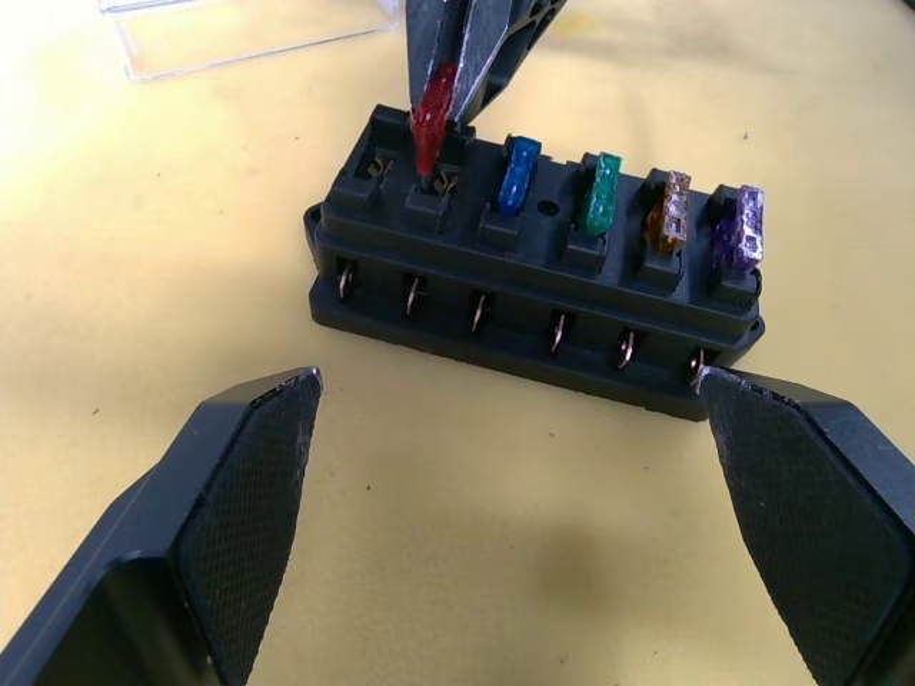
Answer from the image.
For a grab at the centre of this view, which way would the grab be too far relative to the teal fuse at pixel [595, 220], left or right? left
Cutting the photo along a vertical line between the teal fuse at pixel [595, 220] and the red fuse at pixel [426, 122], which half, left or right, would the red fuse at pixel [426, 122] end up in? left
